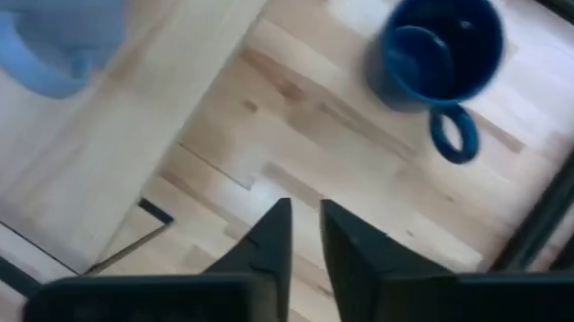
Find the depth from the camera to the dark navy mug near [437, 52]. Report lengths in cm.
33.0 centimetres.
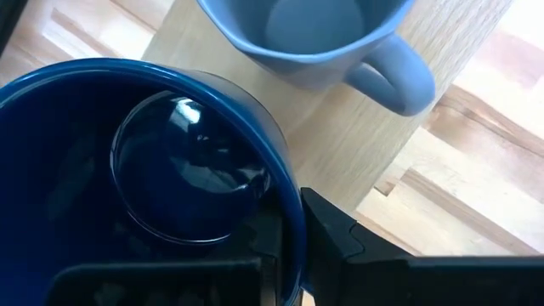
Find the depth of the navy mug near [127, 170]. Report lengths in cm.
15.1 centimetres.
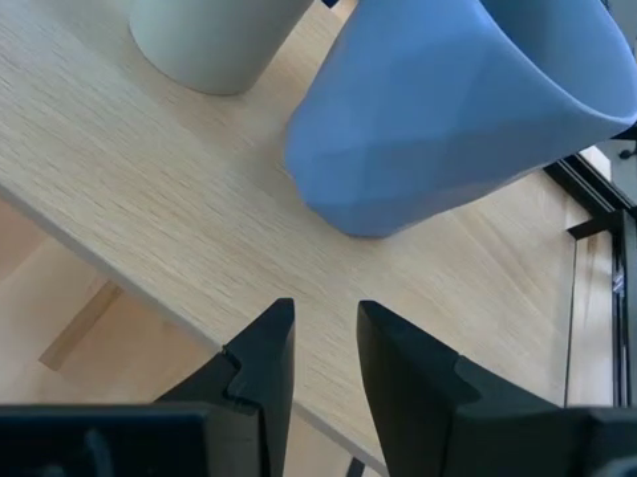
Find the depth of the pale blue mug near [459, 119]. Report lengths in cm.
11.6 centimetres.
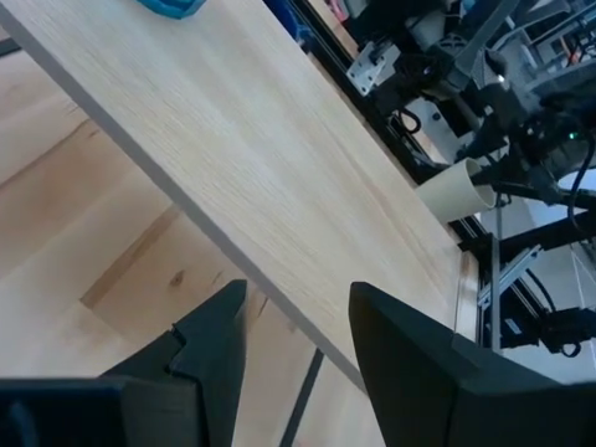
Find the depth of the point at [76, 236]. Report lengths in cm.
28.7 centimetres.
